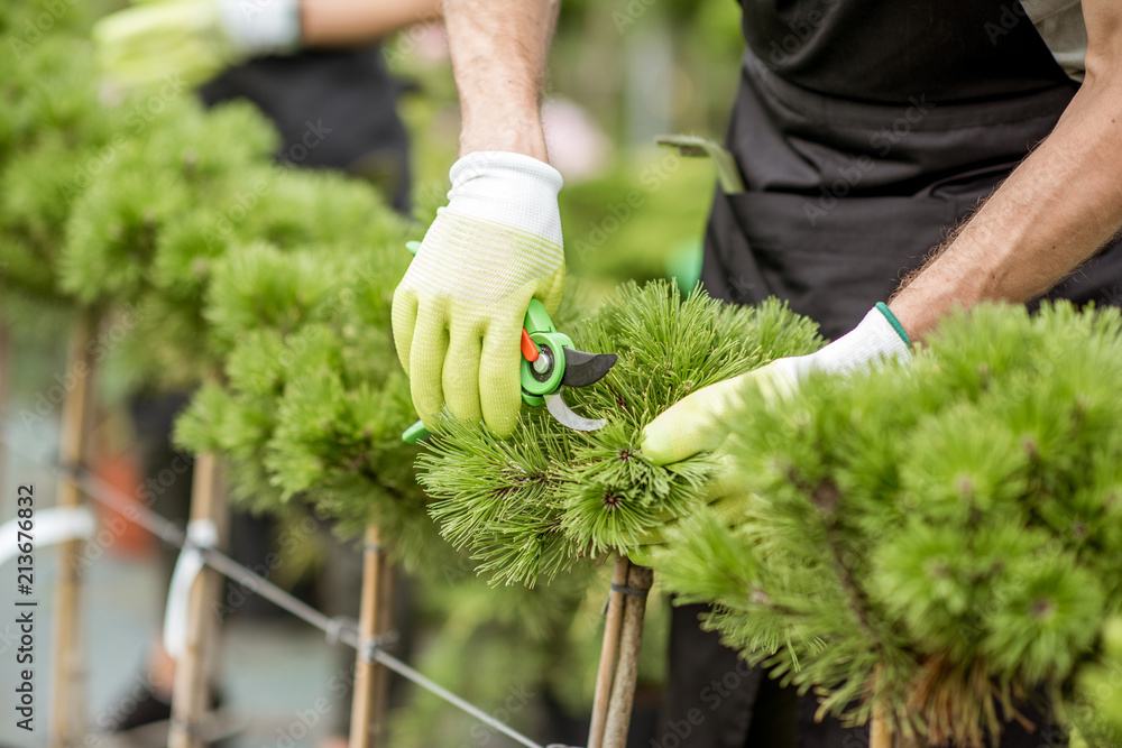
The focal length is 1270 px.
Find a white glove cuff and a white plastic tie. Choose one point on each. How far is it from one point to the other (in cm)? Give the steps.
White glove cuff: at (508, 192), depth ≈ 86.4 cm
White plastic tie: at (185, 583), depth ≈ 131.3 cm
Gap across the image ≈ 48.9 cm
Depth gap = 131.3 - 86.4 = 44.9 cm
Total distance = √(gap across the image² + depth gap²) = √(48.9² + 44.9²) = 66.4 cm
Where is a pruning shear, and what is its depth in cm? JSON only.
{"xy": [548, 371], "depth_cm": 82.4}
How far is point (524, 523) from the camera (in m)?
0.79
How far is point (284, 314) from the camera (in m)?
1.06
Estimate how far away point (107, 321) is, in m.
1.43
